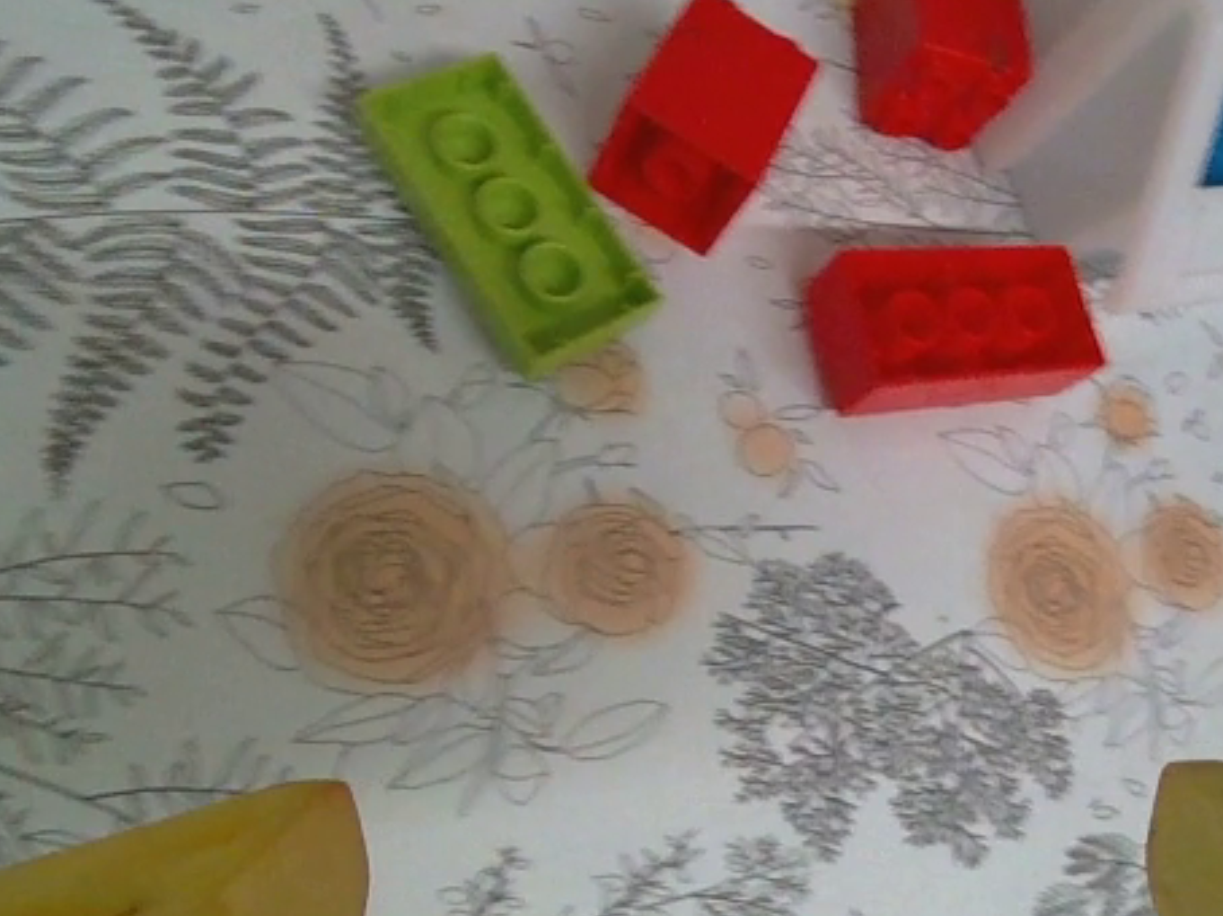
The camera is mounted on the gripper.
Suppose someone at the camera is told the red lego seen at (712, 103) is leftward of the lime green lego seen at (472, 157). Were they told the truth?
no

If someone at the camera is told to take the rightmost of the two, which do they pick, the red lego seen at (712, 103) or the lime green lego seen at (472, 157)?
the red lego

